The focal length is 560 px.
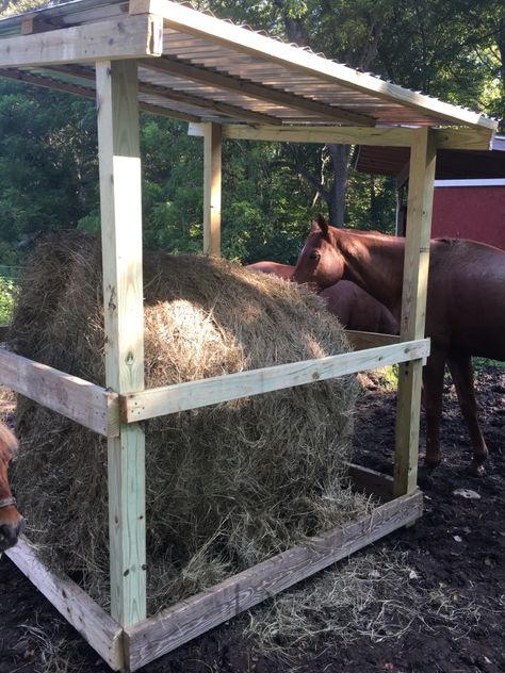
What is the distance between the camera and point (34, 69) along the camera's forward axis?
3.11 metres

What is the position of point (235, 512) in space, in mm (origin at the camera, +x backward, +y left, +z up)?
(-3027, 89, -951)

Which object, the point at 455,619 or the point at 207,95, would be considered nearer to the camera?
the point at 455,619

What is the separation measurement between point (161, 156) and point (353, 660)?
14633mm

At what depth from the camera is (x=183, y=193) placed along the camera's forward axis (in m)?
13.5

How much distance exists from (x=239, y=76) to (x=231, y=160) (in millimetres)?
12146

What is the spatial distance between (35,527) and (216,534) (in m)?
0.96

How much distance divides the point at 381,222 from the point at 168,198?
26.0ft

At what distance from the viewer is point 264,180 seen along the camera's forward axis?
629 inches

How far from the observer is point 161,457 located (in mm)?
2670

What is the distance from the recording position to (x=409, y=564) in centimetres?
339

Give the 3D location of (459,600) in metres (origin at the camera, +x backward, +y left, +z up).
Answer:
(-3.06, -1.13, -1.44)

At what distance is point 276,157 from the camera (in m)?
18.2

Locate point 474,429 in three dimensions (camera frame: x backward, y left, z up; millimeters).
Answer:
(-4820, -1908, -801)

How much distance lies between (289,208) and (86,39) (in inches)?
672

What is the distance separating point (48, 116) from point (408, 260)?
19.6m

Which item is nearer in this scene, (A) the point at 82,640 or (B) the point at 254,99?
(A) the point at 82,640

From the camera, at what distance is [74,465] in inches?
109

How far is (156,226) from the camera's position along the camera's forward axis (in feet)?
49.8

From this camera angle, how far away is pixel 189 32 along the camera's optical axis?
1.97 m

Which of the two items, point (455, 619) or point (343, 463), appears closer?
point (455, 619)

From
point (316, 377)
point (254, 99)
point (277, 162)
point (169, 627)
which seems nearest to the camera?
point (169, 627)

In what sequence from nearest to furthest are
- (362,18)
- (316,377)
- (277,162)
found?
(316,377)
(362,18)
(277,162)
